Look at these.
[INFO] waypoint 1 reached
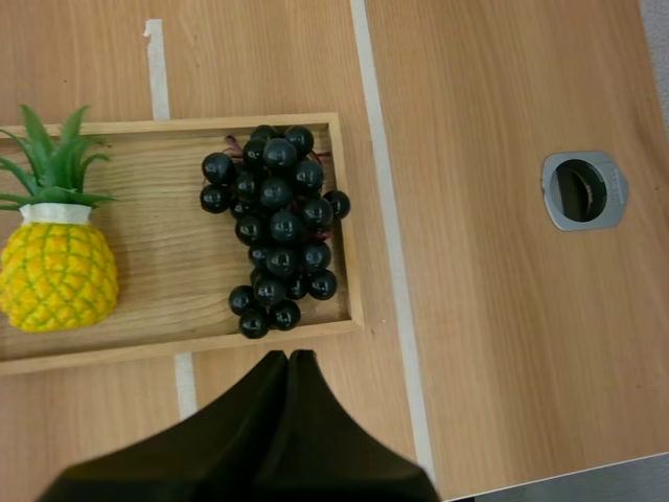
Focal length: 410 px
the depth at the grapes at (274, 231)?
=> Approx. 24.8 cm.
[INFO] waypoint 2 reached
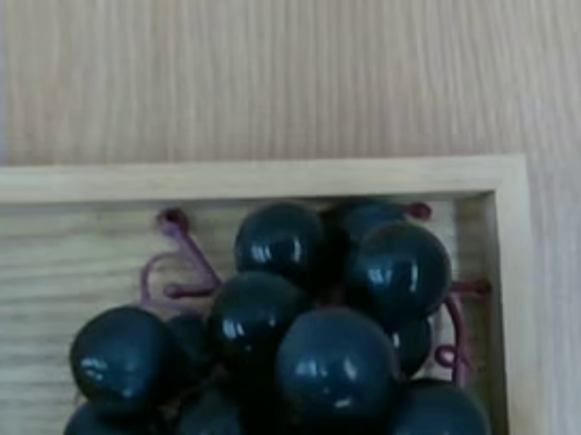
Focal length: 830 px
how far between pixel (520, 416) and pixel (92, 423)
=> Approx. 9.2 cm.
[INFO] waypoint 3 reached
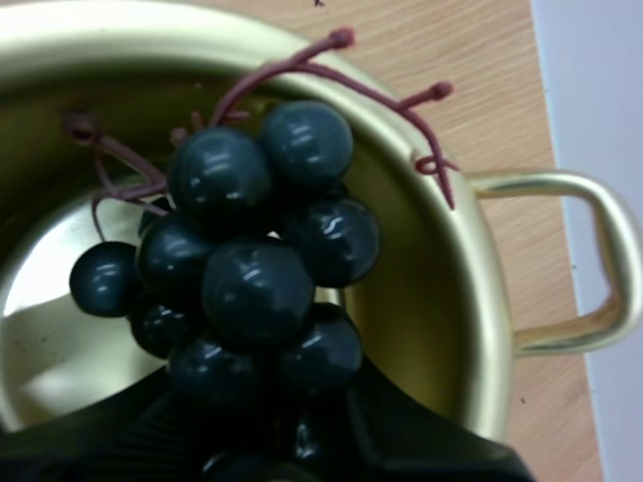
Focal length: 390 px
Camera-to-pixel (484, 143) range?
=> Approx. 19.2 cm.
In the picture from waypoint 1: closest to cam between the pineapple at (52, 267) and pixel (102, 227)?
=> The pineapple at (52, 267).
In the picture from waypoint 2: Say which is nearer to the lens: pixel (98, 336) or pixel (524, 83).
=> Pixel (98, 336).
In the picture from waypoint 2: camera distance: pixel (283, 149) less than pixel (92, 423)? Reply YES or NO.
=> NO.
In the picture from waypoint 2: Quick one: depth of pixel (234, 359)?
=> Approx. 15.5 cm.
